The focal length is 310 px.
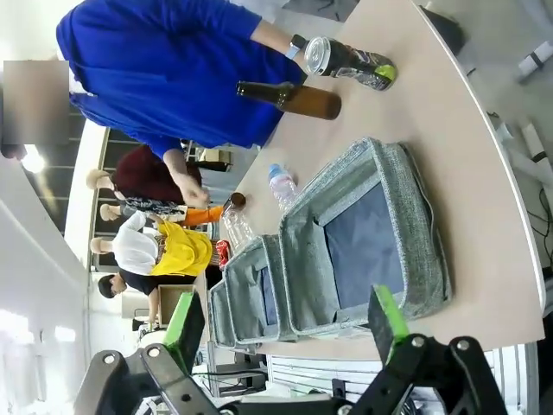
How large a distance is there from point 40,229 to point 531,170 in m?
4.249

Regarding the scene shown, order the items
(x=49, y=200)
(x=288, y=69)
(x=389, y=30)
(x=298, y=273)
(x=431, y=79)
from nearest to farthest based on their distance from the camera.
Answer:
(x=431, y=79) → (x=389, y=30) → (x=298, y=273) → (x=288, y=69) → (x=49, y=200)

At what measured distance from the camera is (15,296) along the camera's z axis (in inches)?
85.69

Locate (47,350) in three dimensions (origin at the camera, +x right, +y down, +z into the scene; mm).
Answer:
(-2724, 1617, 2747)

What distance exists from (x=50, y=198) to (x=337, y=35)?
6.112 meters

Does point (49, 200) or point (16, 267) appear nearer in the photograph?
point (16, 267)

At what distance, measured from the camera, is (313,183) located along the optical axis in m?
0.482

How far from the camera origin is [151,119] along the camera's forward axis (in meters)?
0.816

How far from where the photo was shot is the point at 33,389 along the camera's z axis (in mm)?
2098

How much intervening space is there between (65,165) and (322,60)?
6444mm

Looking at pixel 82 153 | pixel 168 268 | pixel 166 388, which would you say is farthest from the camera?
pixel 82 153

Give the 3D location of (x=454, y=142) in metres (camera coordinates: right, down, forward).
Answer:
(0.213, -0.087, 0.326)

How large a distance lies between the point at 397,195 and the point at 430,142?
0.103 meters

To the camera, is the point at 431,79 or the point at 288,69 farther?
the point at 288,69

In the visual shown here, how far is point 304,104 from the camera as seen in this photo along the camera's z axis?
1.744ft

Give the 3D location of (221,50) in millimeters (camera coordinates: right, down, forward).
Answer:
(-138, -413, 706)

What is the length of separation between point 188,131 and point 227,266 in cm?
40.3

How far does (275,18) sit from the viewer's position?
1.101m

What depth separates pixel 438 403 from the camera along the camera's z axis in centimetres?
42.7

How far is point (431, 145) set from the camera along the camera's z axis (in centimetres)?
36.1

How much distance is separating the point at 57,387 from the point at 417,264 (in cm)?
431.1

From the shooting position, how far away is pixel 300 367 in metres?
0.933

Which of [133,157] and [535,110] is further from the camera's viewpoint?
[133,157]
